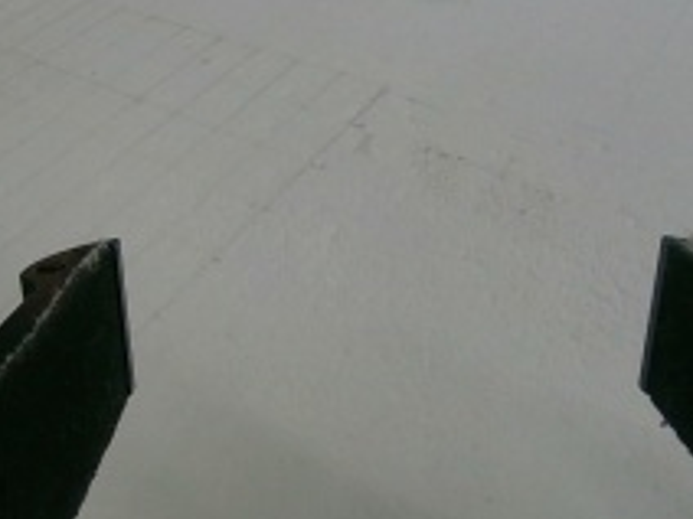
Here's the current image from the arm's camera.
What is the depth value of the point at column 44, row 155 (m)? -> around 0.239 meters
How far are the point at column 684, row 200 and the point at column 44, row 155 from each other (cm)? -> around 20.3 centimeters
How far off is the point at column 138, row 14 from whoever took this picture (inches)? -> around 12.0 inches
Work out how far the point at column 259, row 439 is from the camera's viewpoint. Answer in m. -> around 0.161 meters
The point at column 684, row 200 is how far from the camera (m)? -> around 0.205 meters
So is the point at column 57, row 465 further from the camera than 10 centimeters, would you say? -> no
